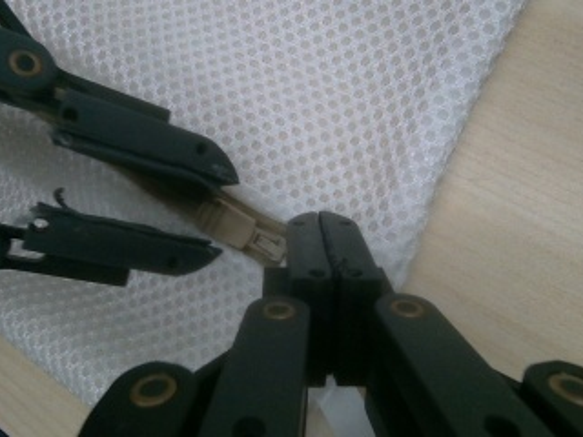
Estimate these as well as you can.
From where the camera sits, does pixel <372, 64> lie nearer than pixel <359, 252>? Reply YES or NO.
NO

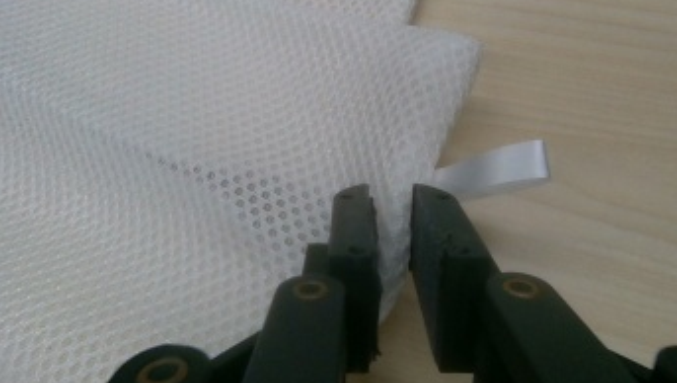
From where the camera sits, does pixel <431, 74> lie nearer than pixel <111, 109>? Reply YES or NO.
YES

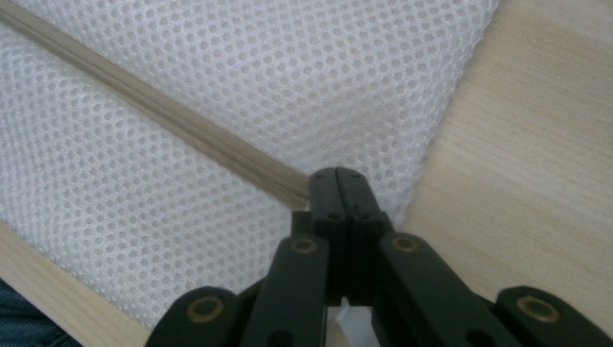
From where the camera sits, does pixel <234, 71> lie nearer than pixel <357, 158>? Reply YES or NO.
NO

